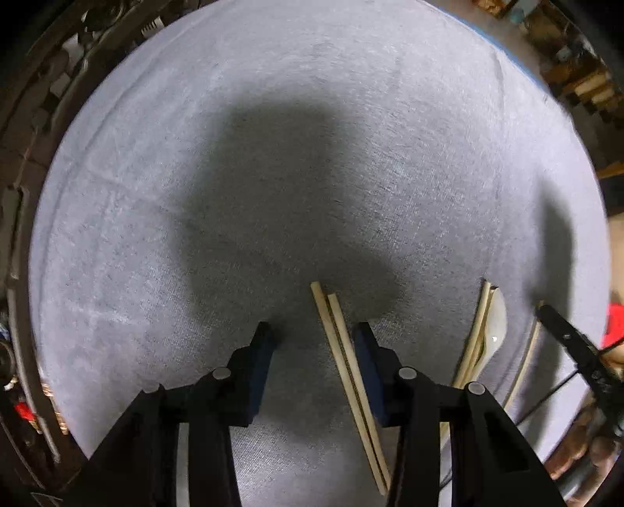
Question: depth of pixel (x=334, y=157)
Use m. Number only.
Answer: 0.141

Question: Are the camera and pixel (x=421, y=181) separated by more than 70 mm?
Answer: yes

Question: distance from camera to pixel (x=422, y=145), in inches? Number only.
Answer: 5.7

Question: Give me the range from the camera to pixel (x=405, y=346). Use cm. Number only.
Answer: 14.5

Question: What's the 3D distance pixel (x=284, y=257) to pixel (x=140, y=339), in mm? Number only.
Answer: 119

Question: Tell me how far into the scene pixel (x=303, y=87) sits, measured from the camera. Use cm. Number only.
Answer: 13.9

